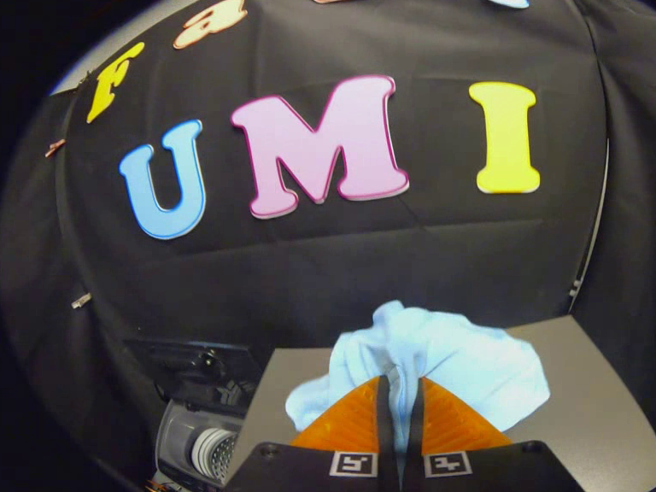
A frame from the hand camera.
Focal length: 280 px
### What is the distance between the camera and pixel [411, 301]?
Around 25.7 inches.

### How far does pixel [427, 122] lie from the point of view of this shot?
It's roughly 19.3 inches from the lens.

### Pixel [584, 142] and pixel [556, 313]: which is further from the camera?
It's pixel [556, 313].

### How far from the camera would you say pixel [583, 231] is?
19.5 inches.

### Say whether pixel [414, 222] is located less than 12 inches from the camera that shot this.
No.

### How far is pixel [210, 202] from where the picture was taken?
Its depth is about 25.0 inches.

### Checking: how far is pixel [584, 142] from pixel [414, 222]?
I'd say 19.6 inches.

